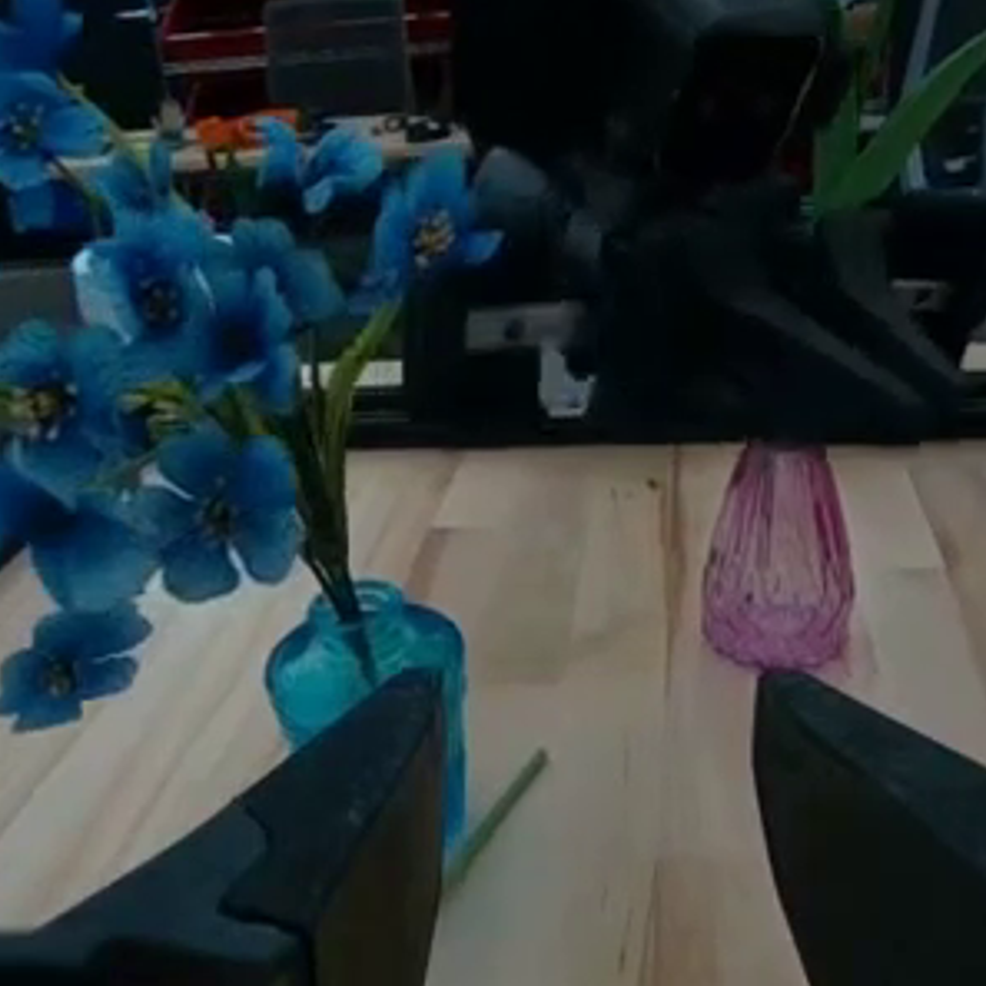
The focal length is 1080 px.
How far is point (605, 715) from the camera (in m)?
0.456
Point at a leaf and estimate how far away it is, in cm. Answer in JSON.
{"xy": [888, 147], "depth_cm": 37.5}
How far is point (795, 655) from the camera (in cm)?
46.6
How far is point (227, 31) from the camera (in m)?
3.442
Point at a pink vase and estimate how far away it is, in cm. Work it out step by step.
Position in the image: (778, 582)
Edges: (708, 556), (848, 556)
Span in the image = 848 - 708 = 140 px
Actual span ≈ 5.9 cm
Distance from the camera = focal length * actual span / span in the image = 1080 * 5.9 / 140 = 45.5 cm
